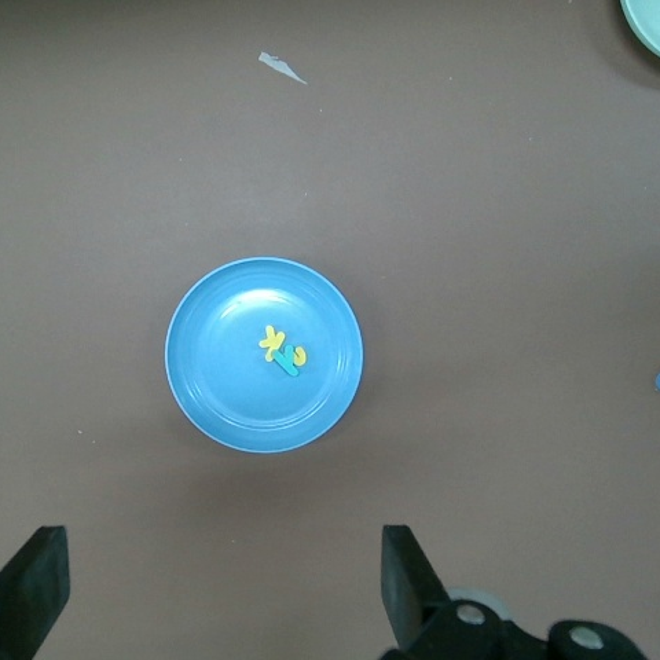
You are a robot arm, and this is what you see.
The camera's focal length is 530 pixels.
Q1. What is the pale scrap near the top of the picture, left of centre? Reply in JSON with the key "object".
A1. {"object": "a small torn piece of pale, thin material"}

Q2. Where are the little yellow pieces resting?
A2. They are on the blue plate, next to a small teal piece.

Q3. The blue plate at [230, 373] within 9 inches of the fingers' ends? Return JSON.
A3. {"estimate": false}

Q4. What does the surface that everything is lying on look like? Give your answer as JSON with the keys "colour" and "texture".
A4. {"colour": "greyish brown", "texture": "smooth and plain"}

